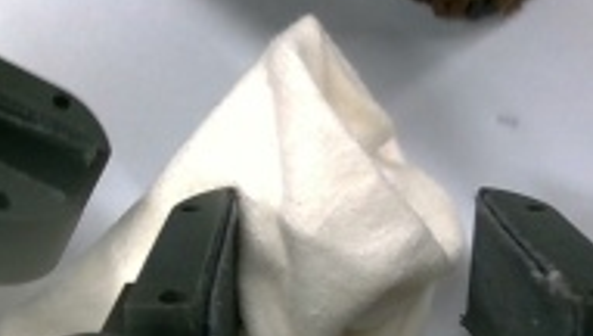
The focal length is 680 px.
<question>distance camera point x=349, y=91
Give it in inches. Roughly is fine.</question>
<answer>4 inches</answer>
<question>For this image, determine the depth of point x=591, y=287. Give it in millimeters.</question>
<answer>66 millimeters</answer>
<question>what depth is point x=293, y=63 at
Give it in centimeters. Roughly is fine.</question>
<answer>9 centimeters</answer>
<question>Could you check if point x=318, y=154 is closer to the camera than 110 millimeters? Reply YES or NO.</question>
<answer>YES</answer>
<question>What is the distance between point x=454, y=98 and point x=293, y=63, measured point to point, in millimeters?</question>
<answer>59 millimeters</answer>
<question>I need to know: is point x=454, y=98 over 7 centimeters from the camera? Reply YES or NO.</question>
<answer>YES</answer>
